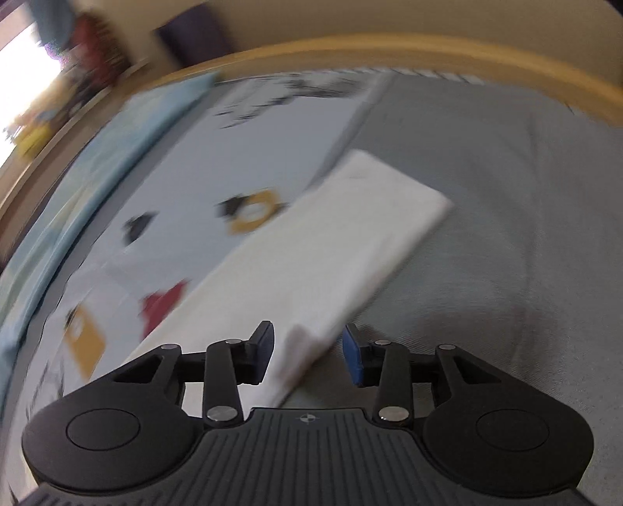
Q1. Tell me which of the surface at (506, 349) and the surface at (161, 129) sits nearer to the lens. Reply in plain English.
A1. The closer one is the surface at (506, 349).

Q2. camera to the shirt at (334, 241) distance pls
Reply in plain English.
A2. The shirt at (334, 241) sits about 21.9 centimetres away.

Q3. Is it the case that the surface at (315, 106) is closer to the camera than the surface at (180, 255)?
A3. no

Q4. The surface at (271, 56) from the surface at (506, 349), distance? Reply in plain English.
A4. That's roughly 56.4 centimetres.

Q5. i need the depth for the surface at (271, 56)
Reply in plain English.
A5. Its depth is about 44.6 centimetres.

